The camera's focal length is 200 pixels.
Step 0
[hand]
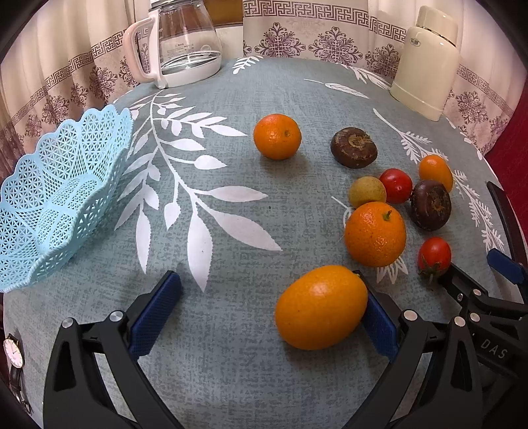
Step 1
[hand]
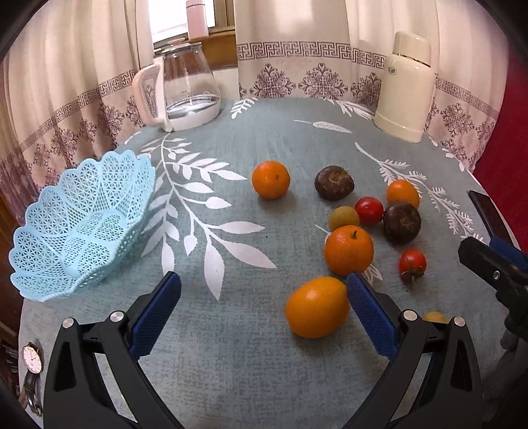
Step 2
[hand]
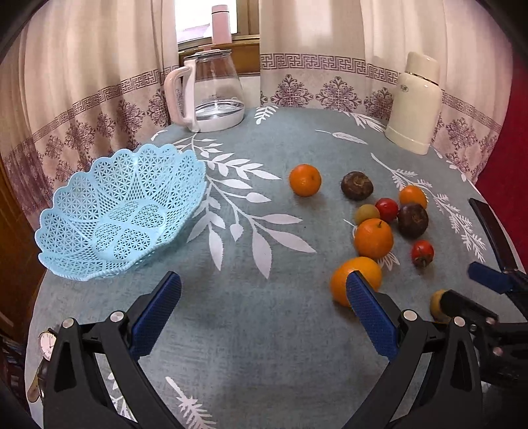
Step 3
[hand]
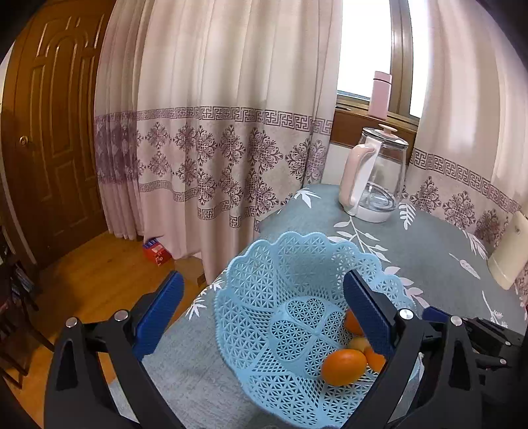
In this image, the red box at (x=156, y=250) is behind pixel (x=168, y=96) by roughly 38.2 cm.
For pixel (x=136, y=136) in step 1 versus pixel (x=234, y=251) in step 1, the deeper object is pixel (x=136, y=136) in step 1.
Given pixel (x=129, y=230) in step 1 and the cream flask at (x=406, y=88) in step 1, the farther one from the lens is the cream flask at (x=406, y=88) in step 1.
